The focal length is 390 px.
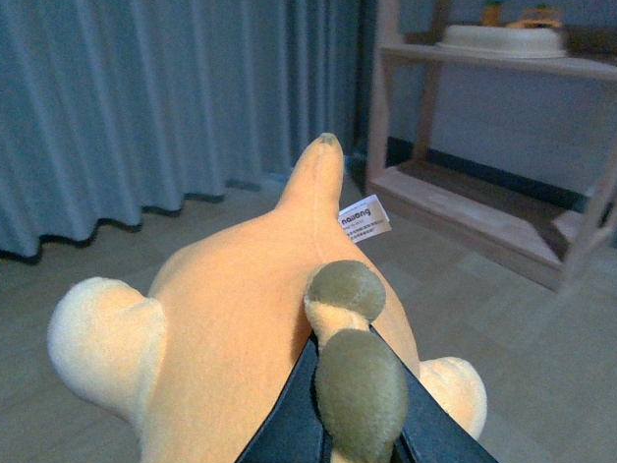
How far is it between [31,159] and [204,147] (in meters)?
0.455

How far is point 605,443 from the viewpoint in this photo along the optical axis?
2.018ft

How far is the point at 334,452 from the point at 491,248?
3.567 feet

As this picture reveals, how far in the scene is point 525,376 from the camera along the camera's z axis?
2.370 feet

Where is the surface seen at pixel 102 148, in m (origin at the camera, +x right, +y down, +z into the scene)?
(-0.570, -0.229, 1.076)

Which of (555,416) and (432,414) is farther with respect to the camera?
(555,416)

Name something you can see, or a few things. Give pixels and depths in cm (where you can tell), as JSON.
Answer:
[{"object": "white label", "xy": [364, 214]}, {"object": "plush toy", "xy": [239, 329], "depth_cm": 11.5}]

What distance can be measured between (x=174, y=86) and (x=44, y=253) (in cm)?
57.5

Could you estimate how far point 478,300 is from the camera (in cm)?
87.5

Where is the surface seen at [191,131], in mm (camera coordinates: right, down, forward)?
(-359, -306, 1194)

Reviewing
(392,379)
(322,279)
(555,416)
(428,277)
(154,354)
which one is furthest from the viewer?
(428,277)

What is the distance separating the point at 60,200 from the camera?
104.3cm

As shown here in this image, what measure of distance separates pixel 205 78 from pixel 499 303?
96.9 centimetres

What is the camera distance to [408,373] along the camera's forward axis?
7.5 centimetres

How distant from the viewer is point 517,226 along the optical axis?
1.063m

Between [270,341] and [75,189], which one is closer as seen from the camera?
[270,341]

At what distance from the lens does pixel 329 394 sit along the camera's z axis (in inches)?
2.51

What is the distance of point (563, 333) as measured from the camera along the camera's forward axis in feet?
2.642
